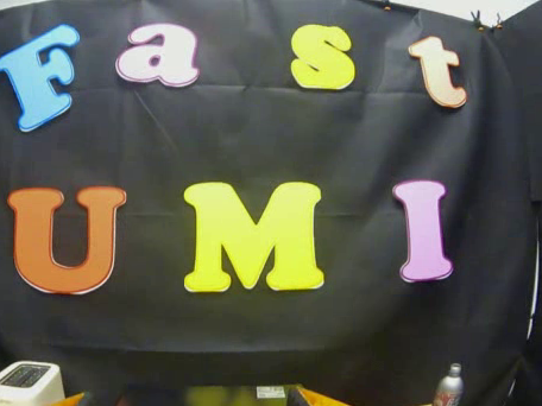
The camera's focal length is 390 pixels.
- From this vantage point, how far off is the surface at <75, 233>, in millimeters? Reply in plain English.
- The depth is 785 mm.
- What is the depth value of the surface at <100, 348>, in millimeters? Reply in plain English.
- It's roughly 734 mm from the lens.
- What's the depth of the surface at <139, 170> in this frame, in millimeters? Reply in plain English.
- It's about 845 mm away.
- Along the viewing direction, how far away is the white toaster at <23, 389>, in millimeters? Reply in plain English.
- About 481 mm.
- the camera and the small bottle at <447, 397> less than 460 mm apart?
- No
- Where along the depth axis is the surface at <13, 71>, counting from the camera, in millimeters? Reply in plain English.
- Roughly 825 mm.
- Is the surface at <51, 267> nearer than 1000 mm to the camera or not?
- Yes
